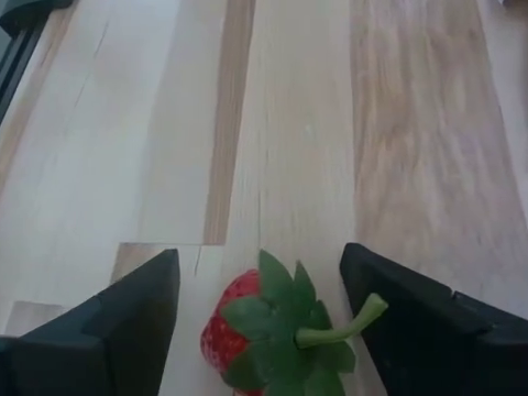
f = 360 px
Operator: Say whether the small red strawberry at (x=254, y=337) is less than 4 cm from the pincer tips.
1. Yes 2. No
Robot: 1
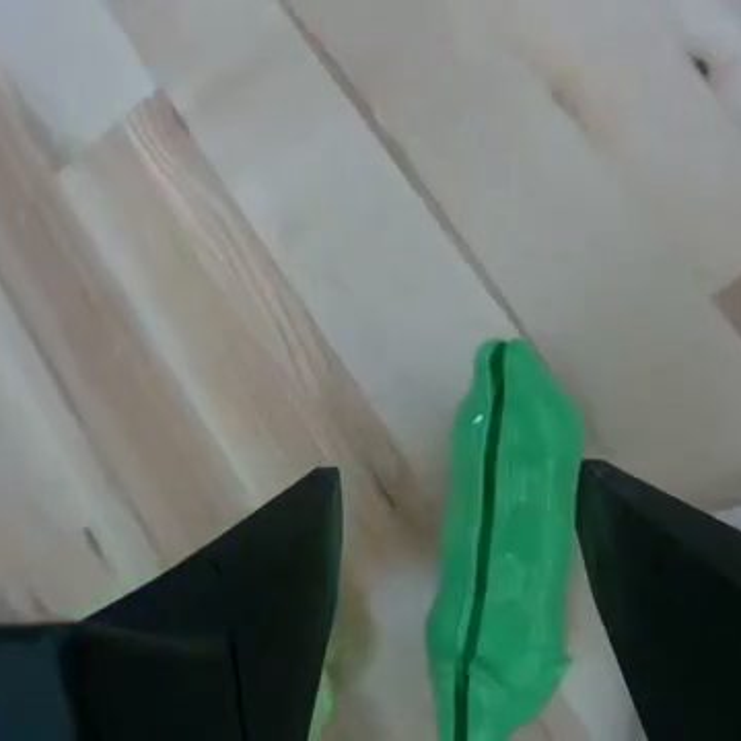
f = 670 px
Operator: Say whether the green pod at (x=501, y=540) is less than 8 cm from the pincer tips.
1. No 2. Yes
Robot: 2
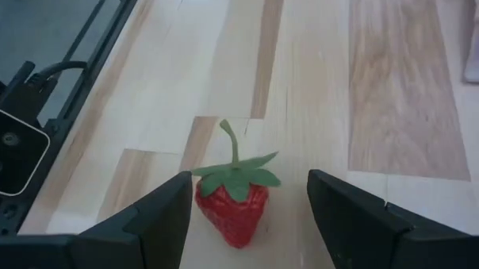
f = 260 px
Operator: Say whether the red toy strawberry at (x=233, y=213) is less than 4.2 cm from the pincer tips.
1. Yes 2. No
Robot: 1
